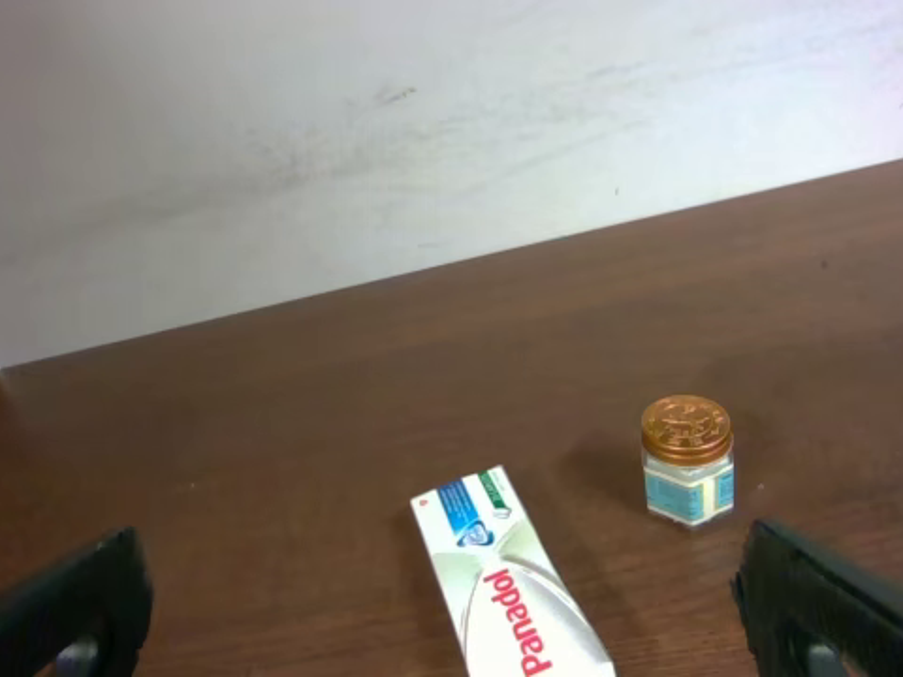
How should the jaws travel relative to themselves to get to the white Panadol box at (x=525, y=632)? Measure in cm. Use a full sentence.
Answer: Move 3.0 cm to the right, 13.1 cm down and 9.0 cm forward.
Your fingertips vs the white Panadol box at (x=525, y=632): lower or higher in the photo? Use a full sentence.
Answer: In the photo, the fingertips appear higher than the white Panadol box at (x=525, y=632).
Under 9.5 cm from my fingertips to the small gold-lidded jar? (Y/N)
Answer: N
